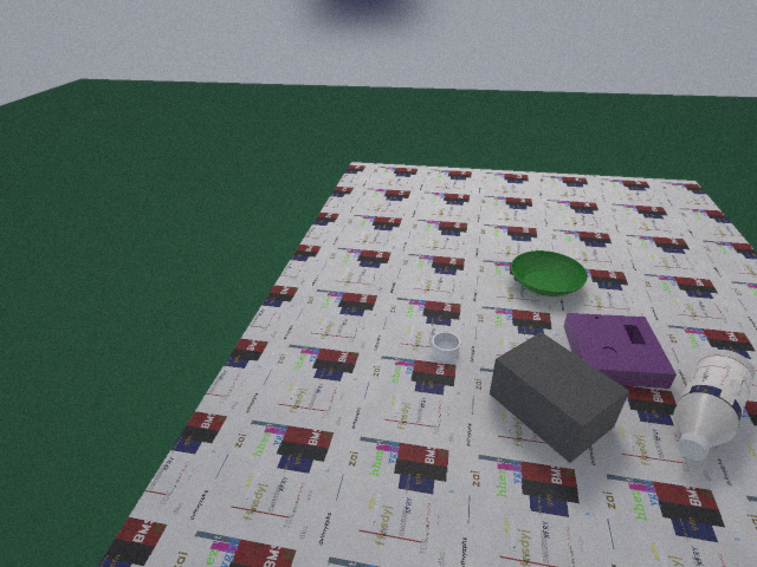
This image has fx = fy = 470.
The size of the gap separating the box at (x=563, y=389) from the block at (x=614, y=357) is 0.032 m.
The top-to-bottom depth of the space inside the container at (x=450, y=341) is 0.017 m.
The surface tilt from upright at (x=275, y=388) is 90°.
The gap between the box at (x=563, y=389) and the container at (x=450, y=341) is 0.080 m.
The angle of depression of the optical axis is 36°.
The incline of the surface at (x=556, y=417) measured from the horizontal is 90°.
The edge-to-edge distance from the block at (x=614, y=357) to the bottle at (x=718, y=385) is 0.016 m.
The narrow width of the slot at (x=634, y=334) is 0.021 m.
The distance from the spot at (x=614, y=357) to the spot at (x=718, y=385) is 0.128 m.
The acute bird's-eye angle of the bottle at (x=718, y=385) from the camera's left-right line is 48°.
